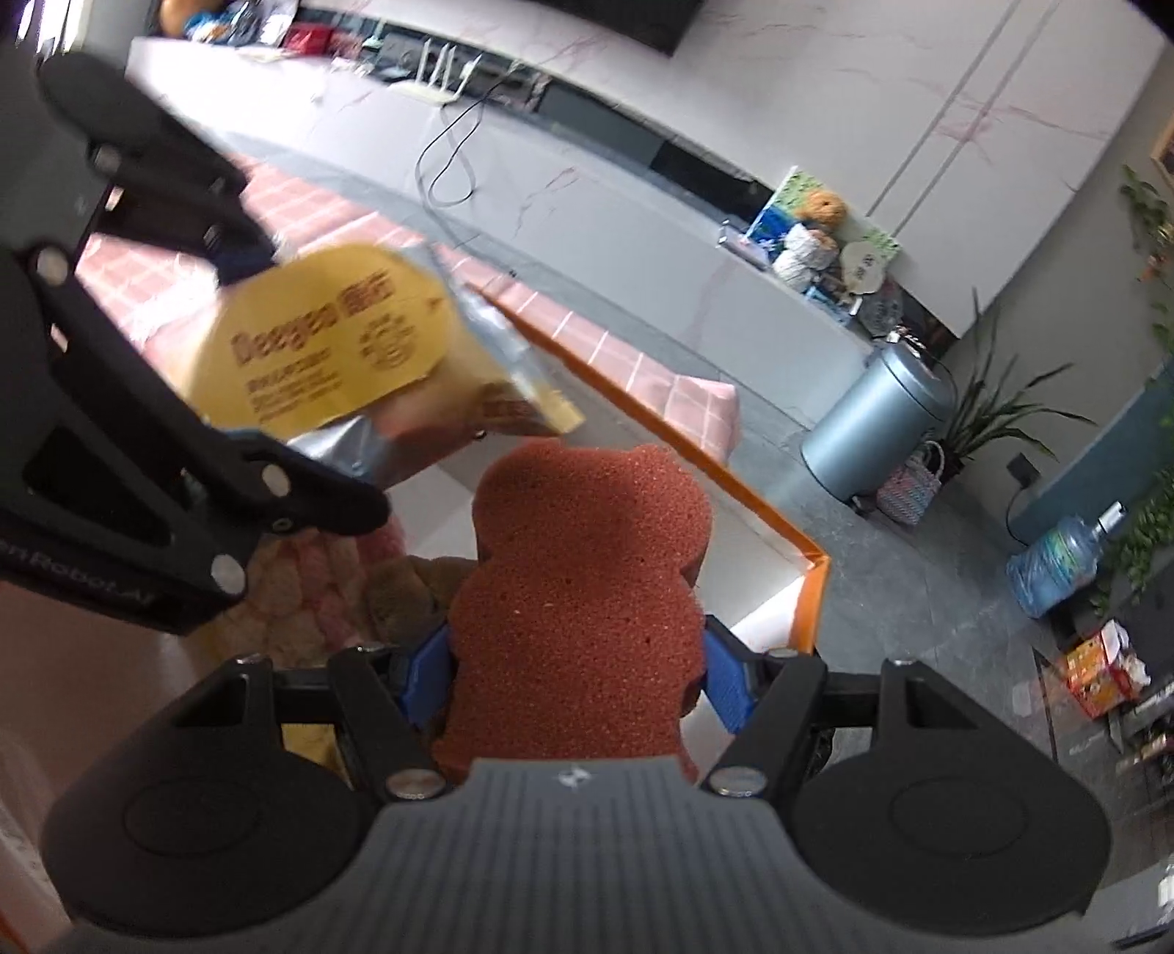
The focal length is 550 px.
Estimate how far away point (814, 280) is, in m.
1.350
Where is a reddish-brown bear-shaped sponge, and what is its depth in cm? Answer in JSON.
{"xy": [577, 621], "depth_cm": 12.4}
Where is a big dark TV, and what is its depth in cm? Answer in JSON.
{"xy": [650, 28], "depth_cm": 105.4}
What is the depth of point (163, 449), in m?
0.083
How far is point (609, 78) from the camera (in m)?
1.257
